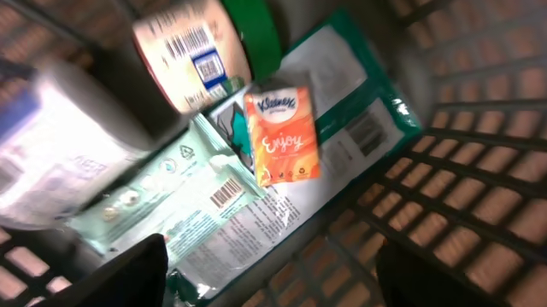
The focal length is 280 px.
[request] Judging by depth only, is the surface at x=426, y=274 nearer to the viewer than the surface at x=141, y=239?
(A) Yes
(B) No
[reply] (A) Yes
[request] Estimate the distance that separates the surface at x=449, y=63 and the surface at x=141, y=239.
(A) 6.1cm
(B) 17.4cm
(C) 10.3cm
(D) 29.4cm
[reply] (D) 29.4cm
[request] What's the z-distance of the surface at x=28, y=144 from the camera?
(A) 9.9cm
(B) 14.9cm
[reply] (B) 14.9cm
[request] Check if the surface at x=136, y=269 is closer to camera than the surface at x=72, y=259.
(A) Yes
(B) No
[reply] (A) Yes
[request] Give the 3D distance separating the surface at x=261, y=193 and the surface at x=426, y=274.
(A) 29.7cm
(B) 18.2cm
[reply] (B) 18.2cm
